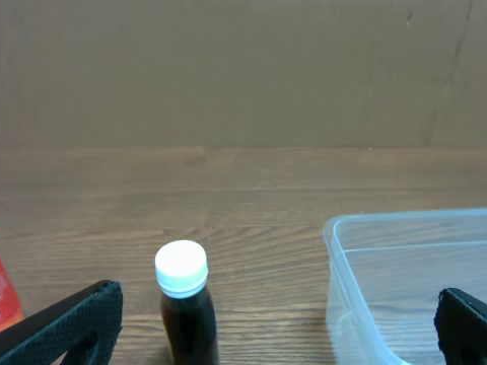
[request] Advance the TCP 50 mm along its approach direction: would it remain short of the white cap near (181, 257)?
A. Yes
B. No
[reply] A
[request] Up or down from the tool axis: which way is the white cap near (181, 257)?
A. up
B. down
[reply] B
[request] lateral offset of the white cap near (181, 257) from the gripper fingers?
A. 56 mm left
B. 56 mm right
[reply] A
